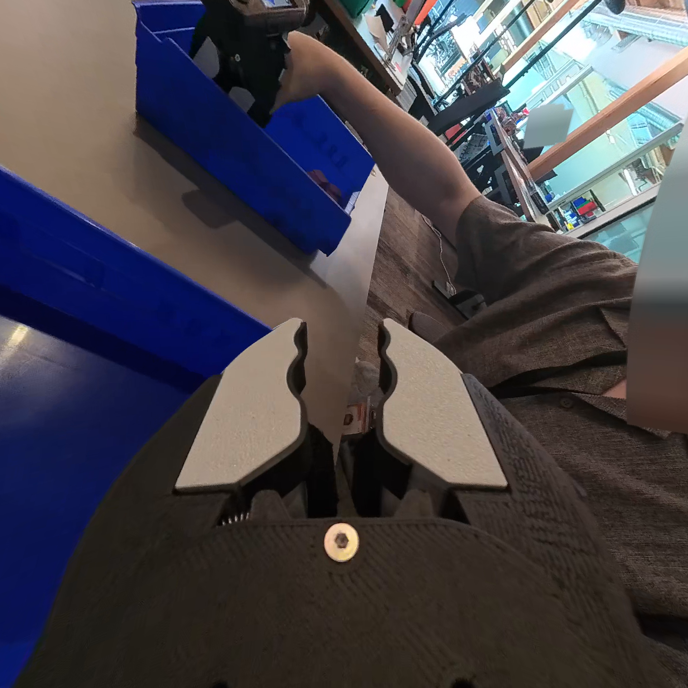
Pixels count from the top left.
[request] Which lies at a shorter distance from the camera: point column 1, row 591 or point column 672, row 28?
[reply] point column 1, row 591
[request] Which lies at a shorter distance from the camera: point column 355, row 237 or point column 637, row 461?
[reply] point column 637, row 461
[request] Which lies at a shorter distance from the camera: point column 360, row 209 or point column 126, row 349?
[reply] point column 126, row 349
[request] From point column 637, row 461, how far is point column 355, row 237? Roughly is fine.
[reply] 50 centimetres
[request] Tell me how far into the scene point column 668, row 598 sits, measured from the camera. Roughly is fine.
[reply] 20 centimetres
[request] Q: distance between point column 126, row 349 and point column 360, row 209? Roughly is fine.
[reply] 53 centimetres
[request] What's the spatial distance between point column 668, row 598 and point column 672, row 28? Roughly is fine.
[reply] 616 centimetres
